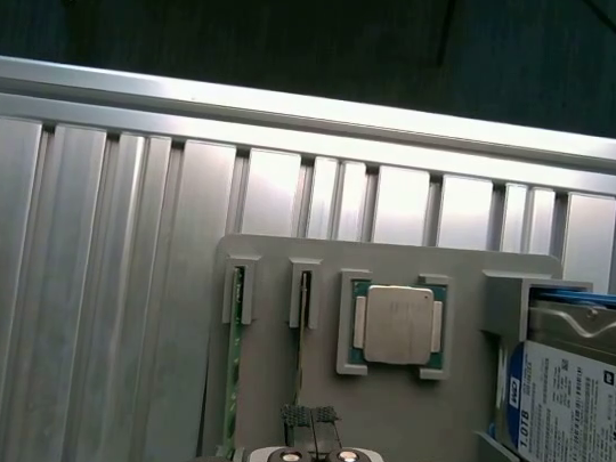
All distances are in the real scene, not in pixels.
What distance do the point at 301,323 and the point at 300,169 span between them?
0.320ft

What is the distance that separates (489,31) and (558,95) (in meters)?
0.246

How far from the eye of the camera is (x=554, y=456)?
20.3cm

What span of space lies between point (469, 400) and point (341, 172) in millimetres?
156

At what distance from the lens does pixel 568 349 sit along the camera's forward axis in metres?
0.202

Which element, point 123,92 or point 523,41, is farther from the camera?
point 523,41

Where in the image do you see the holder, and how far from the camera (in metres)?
(413,428), 0.260 metres

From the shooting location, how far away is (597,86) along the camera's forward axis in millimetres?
1232

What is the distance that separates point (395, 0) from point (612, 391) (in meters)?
1.225

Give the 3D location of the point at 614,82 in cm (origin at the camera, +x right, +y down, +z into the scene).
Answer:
(81.3, -39.3, 123.9)

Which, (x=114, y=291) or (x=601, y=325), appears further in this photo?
(x=114, y=291)

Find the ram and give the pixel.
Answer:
(300, 338)

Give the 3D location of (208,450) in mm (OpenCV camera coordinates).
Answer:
(-58, 128, 254)

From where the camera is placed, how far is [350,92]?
1.163 m

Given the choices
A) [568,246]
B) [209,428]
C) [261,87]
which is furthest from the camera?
[261,87]

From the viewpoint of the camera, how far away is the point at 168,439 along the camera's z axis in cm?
25.5

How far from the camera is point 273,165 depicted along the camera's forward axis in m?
0.275

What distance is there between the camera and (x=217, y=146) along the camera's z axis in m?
0.274

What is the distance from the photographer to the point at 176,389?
258 millimetres

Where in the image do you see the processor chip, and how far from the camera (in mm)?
(399, 324), 251 mm
